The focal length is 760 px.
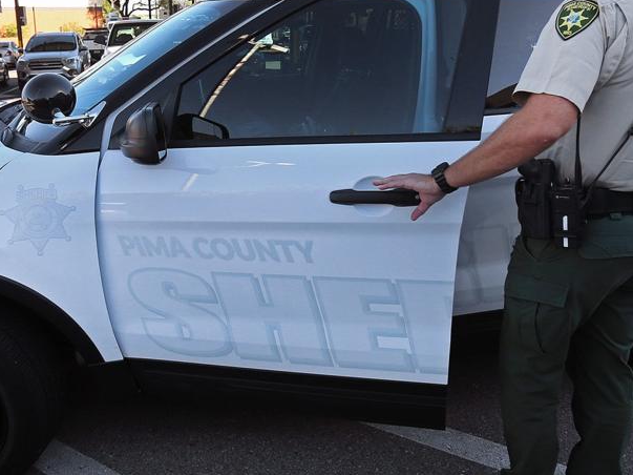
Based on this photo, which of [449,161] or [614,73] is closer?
[614,73]

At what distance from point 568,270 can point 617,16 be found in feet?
2.26

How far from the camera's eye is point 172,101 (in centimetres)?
249

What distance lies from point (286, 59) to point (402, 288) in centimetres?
88

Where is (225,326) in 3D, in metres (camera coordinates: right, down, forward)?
(-0.31, 0.30, 2.55)

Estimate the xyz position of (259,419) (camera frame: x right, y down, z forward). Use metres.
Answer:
(-0.25, 0.79, 3.28)

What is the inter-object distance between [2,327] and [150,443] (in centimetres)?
87

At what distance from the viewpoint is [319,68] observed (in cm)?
263

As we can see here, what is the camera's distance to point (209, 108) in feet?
8.32

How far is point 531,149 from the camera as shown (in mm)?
2010

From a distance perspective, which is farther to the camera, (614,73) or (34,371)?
(34,371)

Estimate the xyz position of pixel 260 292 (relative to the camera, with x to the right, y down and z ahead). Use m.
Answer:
(-0.18, 0.18, 2.49)

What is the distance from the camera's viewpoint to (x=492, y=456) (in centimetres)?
301

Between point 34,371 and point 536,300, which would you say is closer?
point 536,300

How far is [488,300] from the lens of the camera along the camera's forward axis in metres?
2.81

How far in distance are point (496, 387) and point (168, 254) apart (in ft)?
6.09

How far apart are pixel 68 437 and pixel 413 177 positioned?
6.19 ft

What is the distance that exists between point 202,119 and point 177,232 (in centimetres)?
39

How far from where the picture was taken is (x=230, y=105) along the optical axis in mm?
2557

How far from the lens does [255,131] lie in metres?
2.54

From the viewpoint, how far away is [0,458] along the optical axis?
2672mm
